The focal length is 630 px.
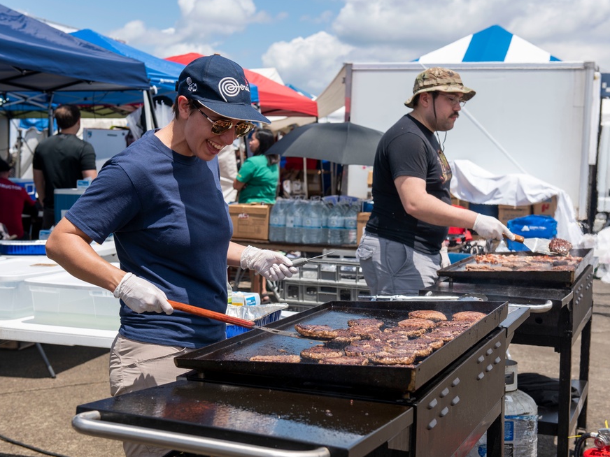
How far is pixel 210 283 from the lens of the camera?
2196 mm

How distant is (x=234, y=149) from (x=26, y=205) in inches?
146

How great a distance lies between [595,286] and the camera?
962 centimetres

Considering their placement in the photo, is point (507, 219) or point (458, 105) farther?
point (507, 219)

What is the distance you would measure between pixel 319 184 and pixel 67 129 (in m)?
6.55

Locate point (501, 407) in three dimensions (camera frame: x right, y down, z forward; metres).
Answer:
(0.80, 0.73, 2.57)

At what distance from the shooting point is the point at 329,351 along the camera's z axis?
1956mm

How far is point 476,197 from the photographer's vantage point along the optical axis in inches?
348

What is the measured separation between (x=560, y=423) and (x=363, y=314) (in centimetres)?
152

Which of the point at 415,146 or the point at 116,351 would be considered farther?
the point at 415,146

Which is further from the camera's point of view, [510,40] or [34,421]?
[510,40]

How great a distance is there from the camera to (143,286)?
6.25 feet

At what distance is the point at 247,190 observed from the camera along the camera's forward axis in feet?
25.8

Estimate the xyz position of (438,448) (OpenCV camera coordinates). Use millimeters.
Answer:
(377, 621, 1773)

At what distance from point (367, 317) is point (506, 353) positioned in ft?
2.03

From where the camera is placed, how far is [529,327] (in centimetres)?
326

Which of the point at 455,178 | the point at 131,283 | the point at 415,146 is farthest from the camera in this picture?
the point at 455,178

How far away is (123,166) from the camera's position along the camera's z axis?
198 cm

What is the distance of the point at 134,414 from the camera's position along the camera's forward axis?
145cm

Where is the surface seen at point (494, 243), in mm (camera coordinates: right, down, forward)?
(2246, 179, 7465)

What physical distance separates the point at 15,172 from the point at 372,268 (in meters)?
16.8

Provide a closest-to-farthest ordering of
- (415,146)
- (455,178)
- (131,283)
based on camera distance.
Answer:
1. (131,283)
2. (415,146)
3. (455,178)

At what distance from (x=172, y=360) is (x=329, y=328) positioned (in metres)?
0.56
